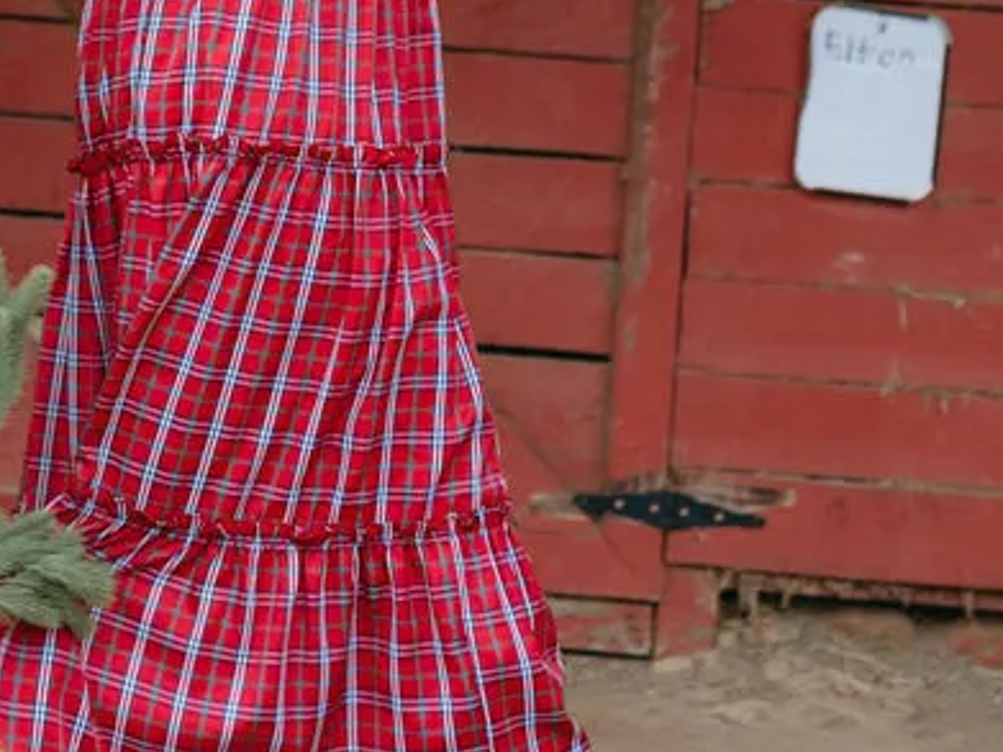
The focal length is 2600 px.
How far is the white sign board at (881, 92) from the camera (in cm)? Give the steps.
Edges: (880, 9), (855, 199)
Actual size ≈ 32.3 cm
Size in pixels = √((880 − 855)² + (199 − 9)²) = 192 px
Distance = focal length × actual size / size in pixels = 2600 × 32.3 / 192 = 437.4 cm
